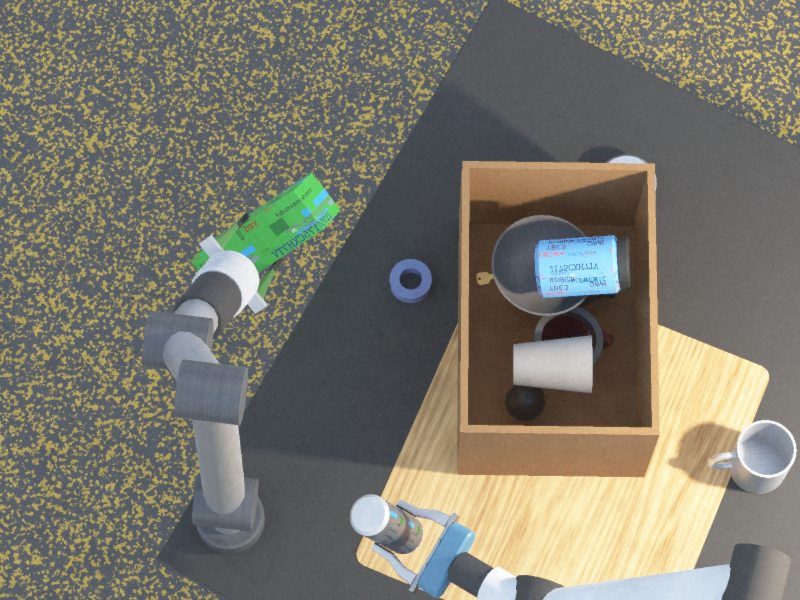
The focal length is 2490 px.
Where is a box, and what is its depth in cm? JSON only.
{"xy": [280, 224], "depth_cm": 335.5}
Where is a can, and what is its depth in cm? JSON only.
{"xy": [386, 524], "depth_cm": 311.8}
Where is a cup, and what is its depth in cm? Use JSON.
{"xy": [554, 364], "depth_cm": 330.0}
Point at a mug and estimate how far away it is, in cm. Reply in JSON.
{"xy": [759, 457], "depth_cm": 345.8}
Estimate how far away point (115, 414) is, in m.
4.36
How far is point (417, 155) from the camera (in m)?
3.61
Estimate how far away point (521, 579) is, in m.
3.08
